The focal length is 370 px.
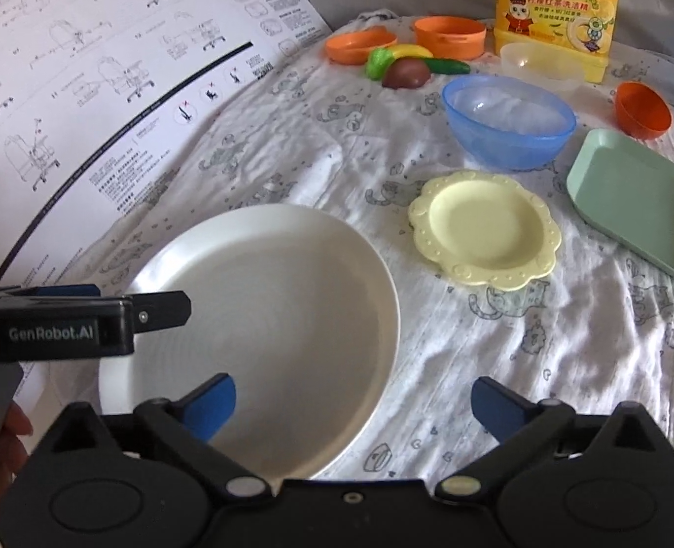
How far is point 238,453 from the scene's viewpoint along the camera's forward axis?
159mm

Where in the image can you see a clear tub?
(540,61)

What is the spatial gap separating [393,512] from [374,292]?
0.146 m

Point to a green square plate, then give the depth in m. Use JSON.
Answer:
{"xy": [644, 206], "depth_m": 0.210}

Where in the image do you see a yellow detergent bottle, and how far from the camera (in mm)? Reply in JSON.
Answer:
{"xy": [554, 10], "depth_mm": 277}

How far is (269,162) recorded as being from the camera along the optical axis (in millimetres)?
312

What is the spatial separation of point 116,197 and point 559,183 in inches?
16.79

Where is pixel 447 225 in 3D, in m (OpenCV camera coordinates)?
(0.070, -0.032, 0.225)

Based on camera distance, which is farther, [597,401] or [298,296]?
[298,296]

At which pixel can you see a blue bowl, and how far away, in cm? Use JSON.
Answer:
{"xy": [506, 123], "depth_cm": 28.3}

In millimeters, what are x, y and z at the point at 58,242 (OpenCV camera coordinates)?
(-299, -37, 309)

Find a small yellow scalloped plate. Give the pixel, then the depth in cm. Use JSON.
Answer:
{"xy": [486, 226], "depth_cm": 22.3}

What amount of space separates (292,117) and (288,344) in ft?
0.841

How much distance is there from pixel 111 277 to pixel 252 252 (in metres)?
0.148

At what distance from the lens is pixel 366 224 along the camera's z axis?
243mm

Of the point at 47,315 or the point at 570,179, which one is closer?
the point at 47,315

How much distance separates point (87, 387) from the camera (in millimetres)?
209

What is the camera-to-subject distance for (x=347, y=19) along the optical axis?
0.574m

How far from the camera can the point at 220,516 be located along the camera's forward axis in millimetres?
47

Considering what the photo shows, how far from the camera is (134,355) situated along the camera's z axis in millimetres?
208

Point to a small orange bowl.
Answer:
[644,110]

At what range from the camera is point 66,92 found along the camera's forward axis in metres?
0.310

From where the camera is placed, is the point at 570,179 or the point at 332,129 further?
the point at 332,129
